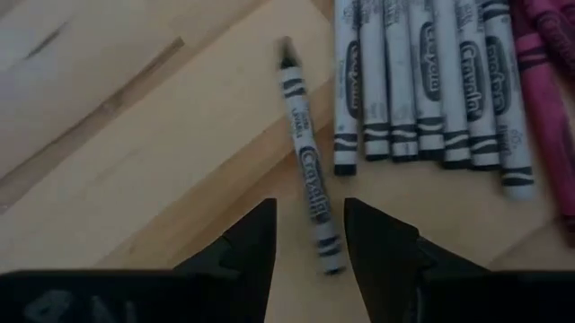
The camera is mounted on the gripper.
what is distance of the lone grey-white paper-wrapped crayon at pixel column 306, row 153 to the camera ~110 millimetres
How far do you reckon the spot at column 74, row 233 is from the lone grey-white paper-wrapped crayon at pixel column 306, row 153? ~103 millimetres
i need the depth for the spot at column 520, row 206 ~109 millimetres
